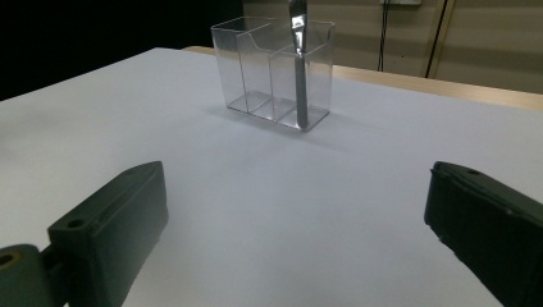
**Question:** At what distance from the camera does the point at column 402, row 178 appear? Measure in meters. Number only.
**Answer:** 0.24

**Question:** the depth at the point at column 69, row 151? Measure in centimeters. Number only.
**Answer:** 31

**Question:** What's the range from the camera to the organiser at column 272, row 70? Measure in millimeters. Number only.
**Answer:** 283

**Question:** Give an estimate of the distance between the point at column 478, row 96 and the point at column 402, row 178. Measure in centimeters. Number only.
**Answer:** 25

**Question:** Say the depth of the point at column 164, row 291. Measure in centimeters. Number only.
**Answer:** 17

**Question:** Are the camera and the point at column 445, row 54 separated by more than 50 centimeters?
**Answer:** yes

